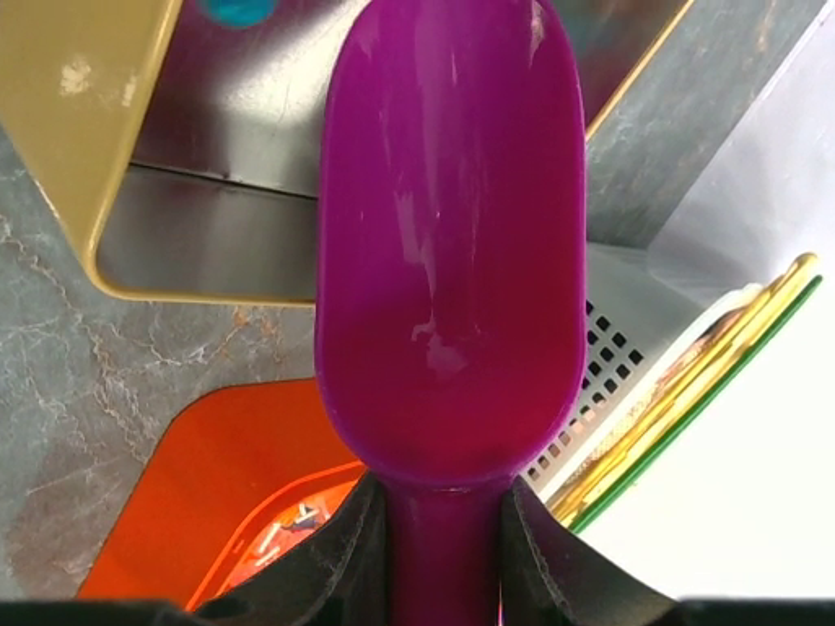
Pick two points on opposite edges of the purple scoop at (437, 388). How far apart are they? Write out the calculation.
Physical size ≈ 5.1 cm
Opposite edges: (322, 387), (576, 391)
Size in the image = √((576 - 322)² + (391 - 387)²) = 254 px
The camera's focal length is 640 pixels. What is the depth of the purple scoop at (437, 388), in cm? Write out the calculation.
Depth = focal length × physical size / size in the image = 640 × 5.1 / 254 = 12.9 cm
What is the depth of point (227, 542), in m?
0.24
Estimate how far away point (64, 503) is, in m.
0.24
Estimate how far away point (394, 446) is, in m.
0.12
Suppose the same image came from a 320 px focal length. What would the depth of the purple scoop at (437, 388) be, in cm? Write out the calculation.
Depth = focal length × physical size / size in the image = 320 × 5.1 / 254 = 6.4 cm
